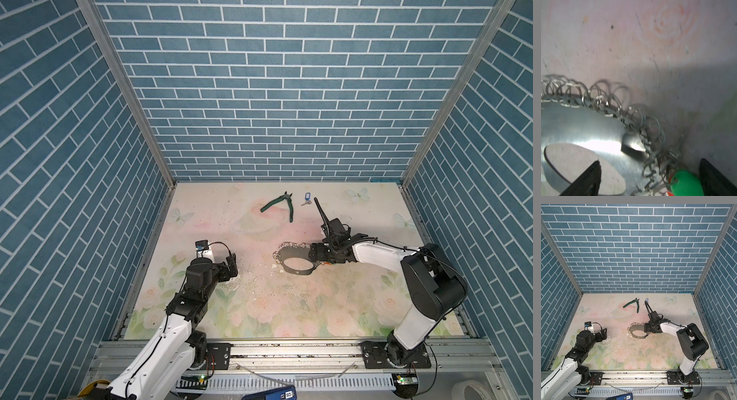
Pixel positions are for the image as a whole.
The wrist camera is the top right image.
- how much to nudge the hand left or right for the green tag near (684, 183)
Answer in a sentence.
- To be in line with the green tag near (684, 183), the fingertips should slide 3 cm to the right.
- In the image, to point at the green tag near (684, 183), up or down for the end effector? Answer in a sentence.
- Judging by the wrist camera, the tool tip reaches alignment with the green tag near (684, 183) by moving down.
